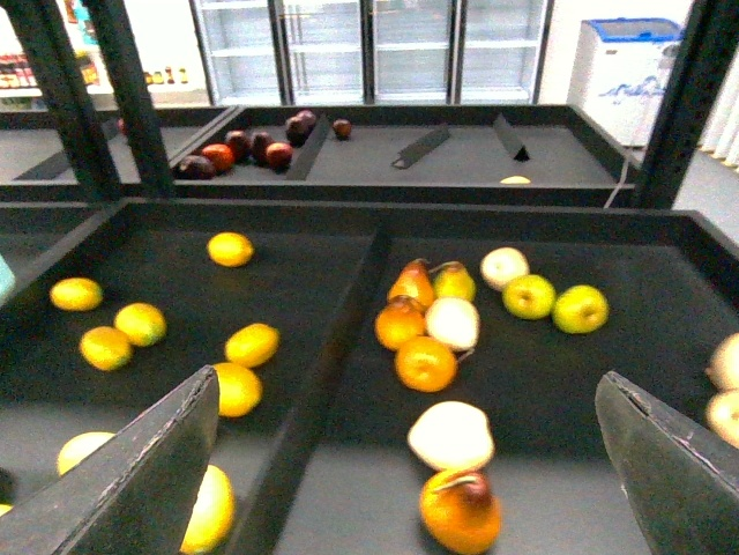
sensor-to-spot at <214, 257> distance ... 91.2 centimetres
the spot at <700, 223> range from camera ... 86.4 centimetres
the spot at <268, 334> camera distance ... 69.7 centimetres
